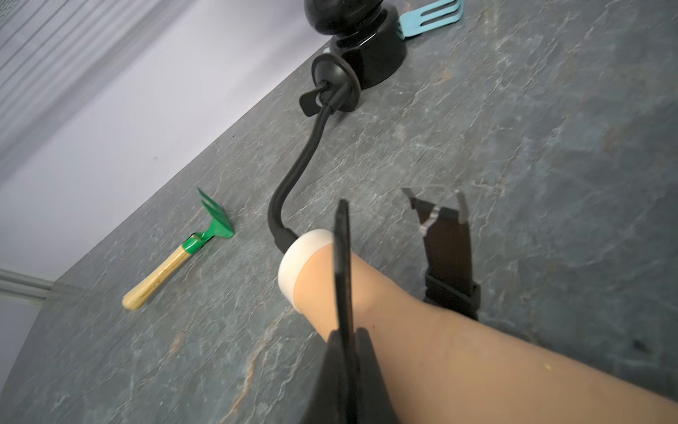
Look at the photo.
Question: What's the distance from my viewpoint to the table located at (550, 147), in centimetres?
Answer: Roughly 16.5 centimeters

Question: Is the spot at (375, 239) further away from the camera than the spot at (433, 63)? Return a boolean.
Answer: False

Question: Is the distance from the camera to the spot at (378, 116) smaller than the distance from the camera to the spot at (279, 298)? Return a boolean.
Answer: False

Question: Is the spot at (505, 75) nearer the camera than the spot at (129, 387) is? Return a boolean.
Answer: True

